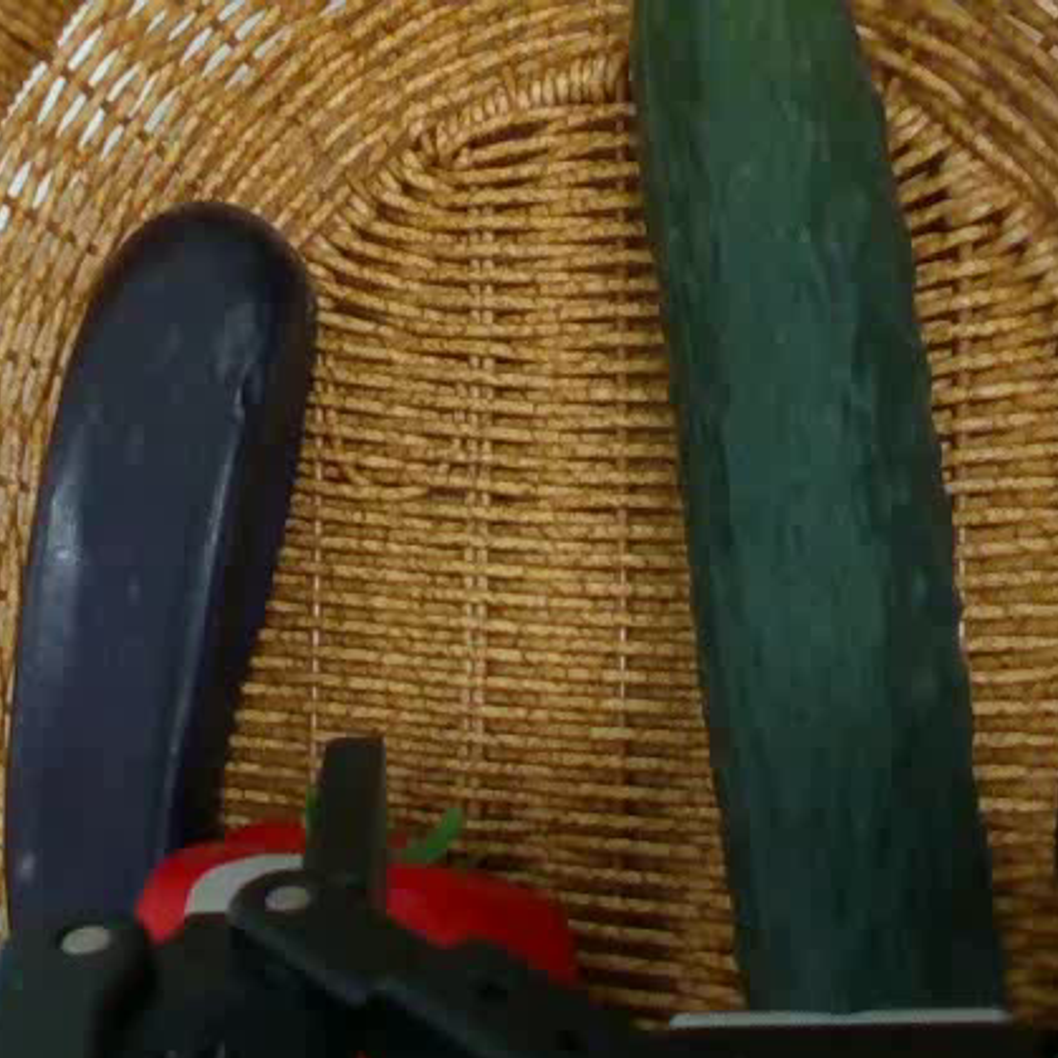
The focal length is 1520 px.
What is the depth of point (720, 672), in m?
0.219
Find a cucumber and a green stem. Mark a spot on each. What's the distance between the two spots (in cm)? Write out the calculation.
Cucumber: at (811, 506), depth ≈ 21.1 cm
Green stem: at (438, 837), depth ≈ 27.1 cm
Difference across the image ≈ 7.6 cm
Depth difference = 27.1 - 21.1 = 6.0 cm
Distance = √(difference across the image² + depth difference²) = √(7.6² + 6.0²) = 9.7 cm
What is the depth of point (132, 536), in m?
0.260
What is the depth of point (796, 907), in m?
0.205
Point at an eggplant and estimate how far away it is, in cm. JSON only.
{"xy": [150, 554], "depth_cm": 25.9}
